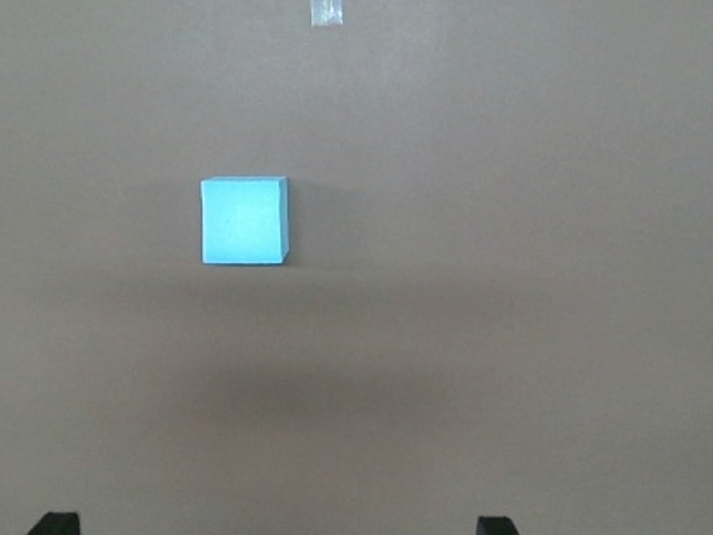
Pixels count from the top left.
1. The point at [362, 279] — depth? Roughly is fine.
~567 millimetres
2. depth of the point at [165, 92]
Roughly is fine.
~532 millimetres
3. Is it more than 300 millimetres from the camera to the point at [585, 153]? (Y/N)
Y
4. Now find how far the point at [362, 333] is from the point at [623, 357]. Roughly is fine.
~227 millimetres
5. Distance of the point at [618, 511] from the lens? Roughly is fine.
~618 millimetres
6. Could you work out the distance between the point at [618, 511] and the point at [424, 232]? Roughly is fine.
~316 millimetres
